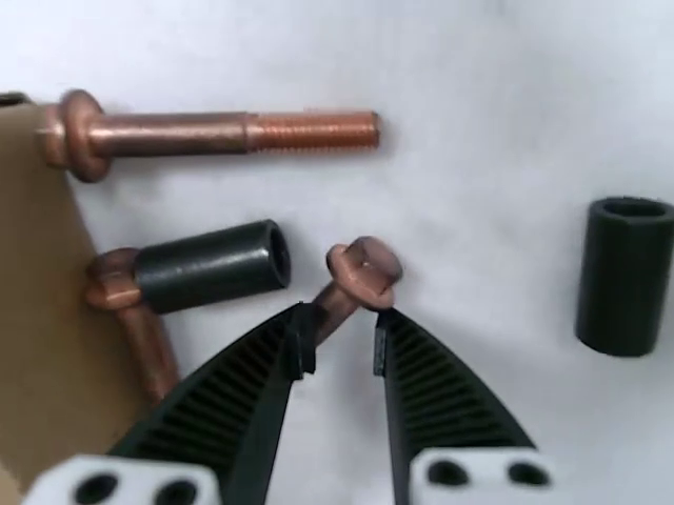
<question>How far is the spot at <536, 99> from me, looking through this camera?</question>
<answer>11.3 centimeters.</answer>
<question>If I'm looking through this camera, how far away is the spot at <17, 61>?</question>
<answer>12.0 centimeters.</answer>
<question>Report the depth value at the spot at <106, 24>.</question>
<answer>11.5 centimeters.</answer>
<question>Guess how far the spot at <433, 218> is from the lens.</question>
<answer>12.5 centimeters.</answer>
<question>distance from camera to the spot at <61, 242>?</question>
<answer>12.6 centimeters.</answer>
